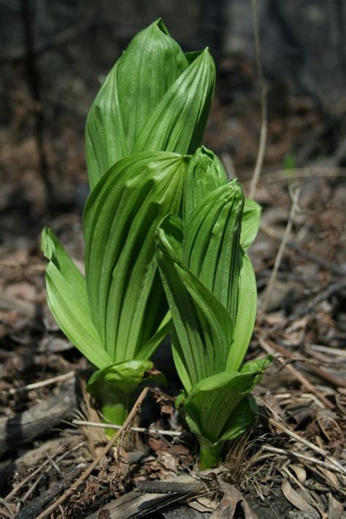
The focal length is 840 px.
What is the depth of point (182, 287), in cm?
42.7
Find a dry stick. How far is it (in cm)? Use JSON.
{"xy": [281, 251], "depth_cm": 62.3}
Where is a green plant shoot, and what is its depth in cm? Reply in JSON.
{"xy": [213, 308], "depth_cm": 42.7}
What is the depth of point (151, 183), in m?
0.442
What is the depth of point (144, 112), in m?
0.474
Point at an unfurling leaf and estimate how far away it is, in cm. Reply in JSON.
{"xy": [130, 248], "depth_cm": 46.2}
